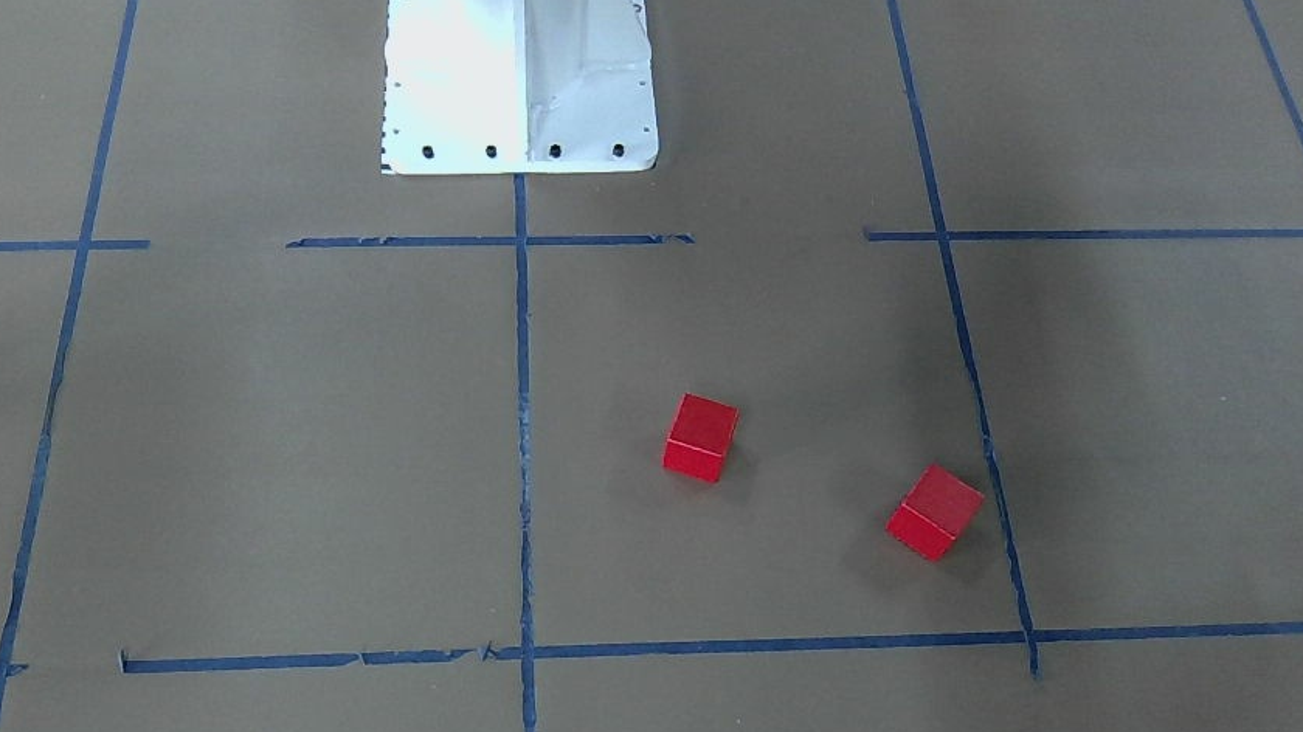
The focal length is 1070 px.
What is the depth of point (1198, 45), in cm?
114.1
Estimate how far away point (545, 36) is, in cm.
97.7
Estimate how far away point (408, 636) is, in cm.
83.7
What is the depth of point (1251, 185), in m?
1.067
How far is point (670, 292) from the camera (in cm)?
98.2
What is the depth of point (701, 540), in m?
0.881
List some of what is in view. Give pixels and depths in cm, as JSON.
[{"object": "red block", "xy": [700, 439], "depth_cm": 86.3}]
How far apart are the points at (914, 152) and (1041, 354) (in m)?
0.248
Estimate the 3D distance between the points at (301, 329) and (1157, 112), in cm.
89.0
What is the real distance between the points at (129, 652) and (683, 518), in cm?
44.6
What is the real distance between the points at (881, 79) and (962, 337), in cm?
31.6
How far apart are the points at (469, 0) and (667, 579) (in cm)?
53.9
